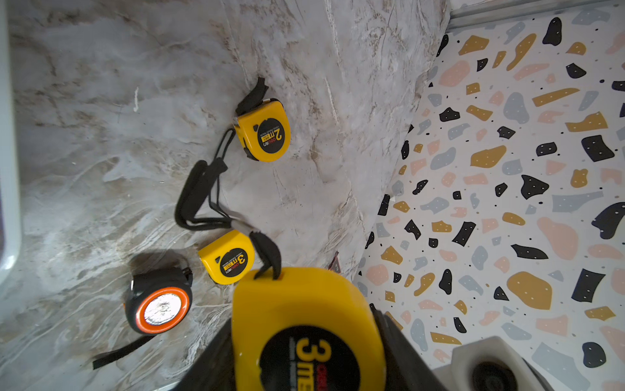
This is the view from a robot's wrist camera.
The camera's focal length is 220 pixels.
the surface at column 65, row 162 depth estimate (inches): 6
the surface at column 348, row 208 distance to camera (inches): 17
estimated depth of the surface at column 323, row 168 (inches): 14
